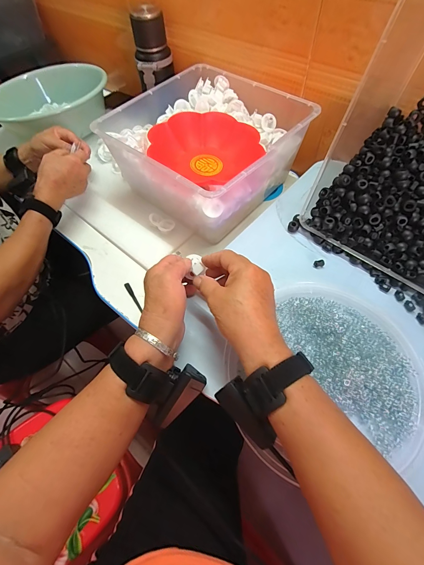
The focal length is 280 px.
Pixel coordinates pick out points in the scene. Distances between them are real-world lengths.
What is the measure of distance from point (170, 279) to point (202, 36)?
588mm

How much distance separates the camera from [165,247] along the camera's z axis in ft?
1.718

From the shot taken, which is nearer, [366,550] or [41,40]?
[366,550]

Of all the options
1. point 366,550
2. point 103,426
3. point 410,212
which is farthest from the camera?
point 410,212

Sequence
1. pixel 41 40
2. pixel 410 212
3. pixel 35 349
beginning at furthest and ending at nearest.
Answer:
1. pixel 41 40
2. pixel 35 349
3. pixel 410 212

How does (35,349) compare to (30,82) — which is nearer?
(35,349)

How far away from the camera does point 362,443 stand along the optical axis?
22.5 centimetres

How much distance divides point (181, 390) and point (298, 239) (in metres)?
0.294

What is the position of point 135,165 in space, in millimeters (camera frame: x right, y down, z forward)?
(-140, -214, 511)

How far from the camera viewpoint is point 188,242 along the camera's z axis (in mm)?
547

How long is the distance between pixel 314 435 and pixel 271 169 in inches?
17.52

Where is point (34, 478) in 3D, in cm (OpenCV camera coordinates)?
(-15.2, 16.7, 23.9)

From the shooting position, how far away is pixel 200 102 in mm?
574

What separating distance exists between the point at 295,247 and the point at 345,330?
150mm

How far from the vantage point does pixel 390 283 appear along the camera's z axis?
16.03 inches

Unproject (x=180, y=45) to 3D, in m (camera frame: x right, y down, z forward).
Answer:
(-0.071, -0.539, 0.638)

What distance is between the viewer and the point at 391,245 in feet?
1.284

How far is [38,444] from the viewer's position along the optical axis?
25.5cm

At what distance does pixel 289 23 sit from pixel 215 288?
1.549 ft

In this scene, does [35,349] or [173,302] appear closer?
[173,302]

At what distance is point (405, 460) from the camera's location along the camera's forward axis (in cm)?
29.1

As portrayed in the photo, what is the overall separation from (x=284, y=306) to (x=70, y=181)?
17.46 inches

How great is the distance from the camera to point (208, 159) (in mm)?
541
